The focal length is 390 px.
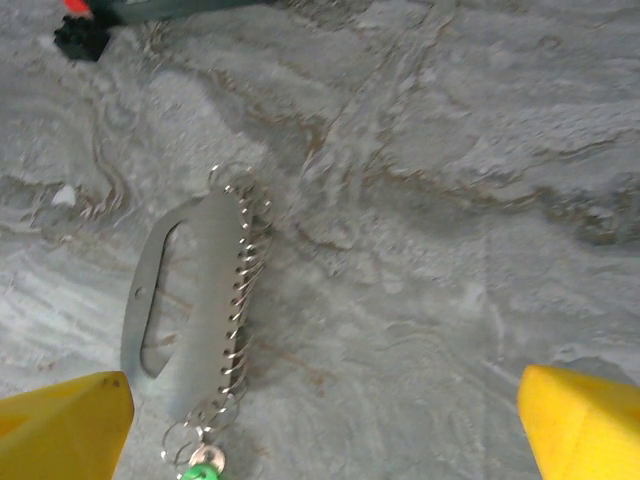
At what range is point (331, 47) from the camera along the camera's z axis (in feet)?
1.002

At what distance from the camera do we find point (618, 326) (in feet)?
0.670

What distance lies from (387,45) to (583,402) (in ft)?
0.941

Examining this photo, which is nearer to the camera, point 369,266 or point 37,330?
point 369,266

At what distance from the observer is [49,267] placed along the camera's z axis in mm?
279

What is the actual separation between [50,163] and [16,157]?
36 millimetres

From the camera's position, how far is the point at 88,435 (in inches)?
3.10

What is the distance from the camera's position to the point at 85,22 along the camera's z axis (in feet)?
1.125

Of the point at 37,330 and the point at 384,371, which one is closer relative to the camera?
the point at 384,371

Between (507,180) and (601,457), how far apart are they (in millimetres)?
201

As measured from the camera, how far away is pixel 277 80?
303 millimetres

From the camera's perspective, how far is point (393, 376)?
21.5 cm

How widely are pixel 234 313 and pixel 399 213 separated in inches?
4.75

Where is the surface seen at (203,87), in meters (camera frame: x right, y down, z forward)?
(-0.095, -0.124, 0.314)

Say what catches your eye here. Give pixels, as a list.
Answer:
- green tag (200, 471)

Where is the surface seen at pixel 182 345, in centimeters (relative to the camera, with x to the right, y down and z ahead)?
(-8.6, 6.5, 24.1)

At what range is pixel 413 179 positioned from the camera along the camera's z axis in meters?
0.254

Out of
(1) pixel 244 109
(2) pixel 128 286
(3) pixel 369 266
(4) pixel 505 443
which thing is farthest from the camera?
(1) pixel 244 109
